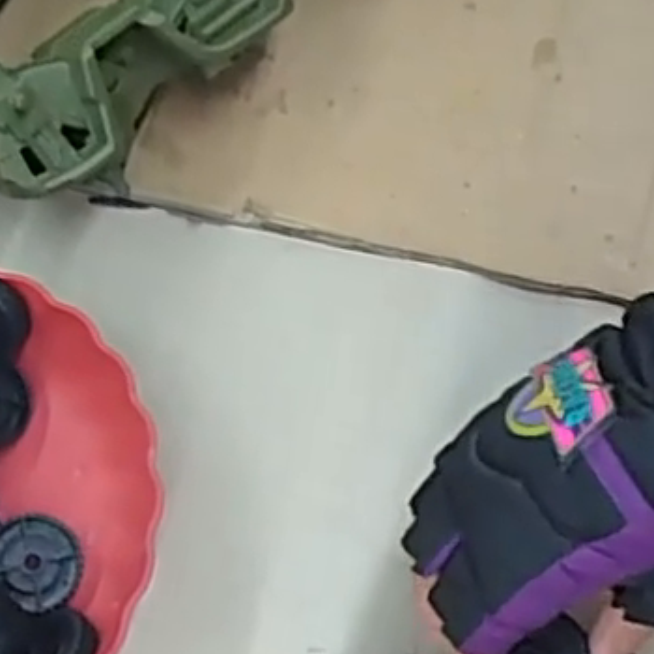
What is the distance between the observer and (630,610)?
15.38 inches

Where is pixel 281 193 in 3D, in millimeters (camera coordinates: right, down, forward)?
(-24, -69, 606)

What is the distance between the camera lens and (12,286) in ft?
1.801

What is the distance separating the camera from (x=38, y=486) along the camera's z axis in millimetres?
547

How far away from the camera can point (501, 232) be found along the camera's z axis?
23.39 inches

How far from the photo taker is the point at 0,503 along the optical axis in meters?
0.545

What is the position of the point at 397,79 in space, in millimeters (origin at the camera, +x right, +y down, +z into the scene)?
(38, -134, 638)

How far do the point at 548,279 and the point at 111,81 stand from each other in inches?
9.52

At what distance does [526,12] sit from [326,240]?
7.07 inches

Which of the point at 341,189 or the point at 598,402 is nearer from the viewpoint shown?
the point at 598,402

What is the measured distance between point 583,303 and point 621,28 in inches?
6.65

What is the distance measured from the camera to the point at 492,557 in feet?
1.273

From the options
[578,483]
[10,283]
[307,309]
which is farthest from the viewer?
[307,309]

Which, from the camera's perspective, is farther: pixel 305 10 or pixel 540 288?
pixel 305 10

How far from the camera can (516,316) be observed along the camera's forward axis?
587 mm

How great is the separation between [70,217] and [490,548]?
0.325 m

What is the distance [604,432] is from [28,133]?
31.6 centimetres

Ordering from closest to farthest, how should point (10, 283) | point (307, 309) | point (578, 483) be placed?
point (578, 483) < point (10, 283) < point (307, 309)

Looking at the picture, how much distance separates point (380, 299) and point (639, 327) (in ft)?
0.702

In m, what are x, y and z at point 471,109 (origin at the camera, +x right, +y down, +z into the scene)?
(0.077, -0.115, 0.626)

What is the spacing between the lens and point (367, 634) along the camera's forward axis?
50.8 cm

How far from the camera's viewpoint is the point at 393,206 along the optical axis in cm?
60.1

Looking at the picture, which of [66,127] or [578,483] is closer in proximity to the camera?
[578,483]
